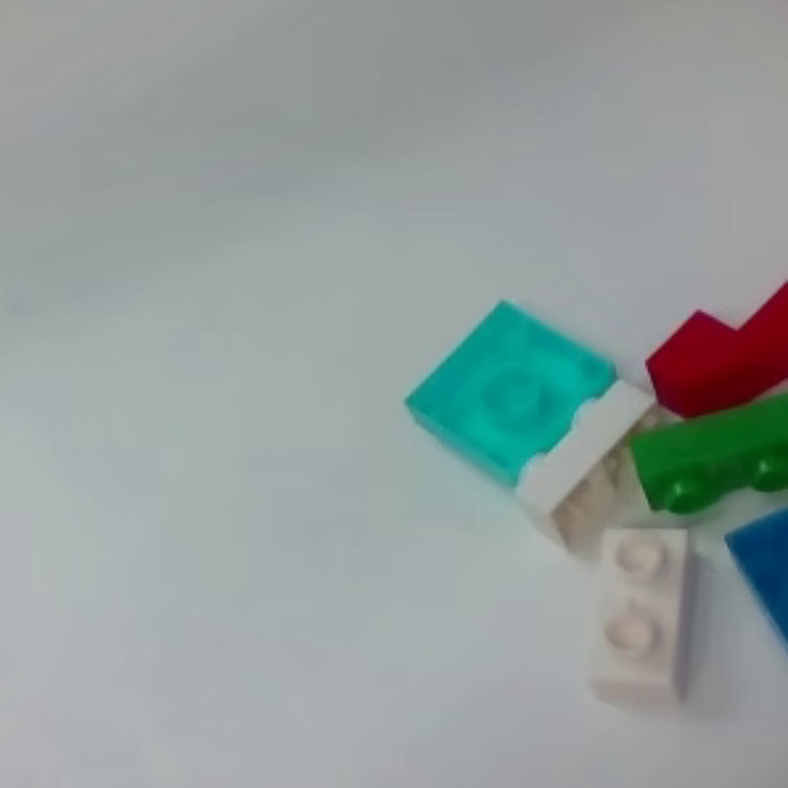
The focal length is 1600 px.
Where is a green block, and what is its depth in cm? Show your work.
Pixel: (757, 445)
Endpoints: (712, 415), (733, 489)
Size in pixels = √((733 - 712)² + (489 - 415)²) = 77 px
Physical size ≈ 1.5 cm
Distance = focal length · physical size / size in pixels = 1600 · 1.5 / 77 = 31.2 cm
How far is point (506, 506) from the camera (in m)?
0.334
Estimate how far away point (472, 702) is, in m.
0.313
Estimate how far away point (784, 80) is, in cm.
36.6
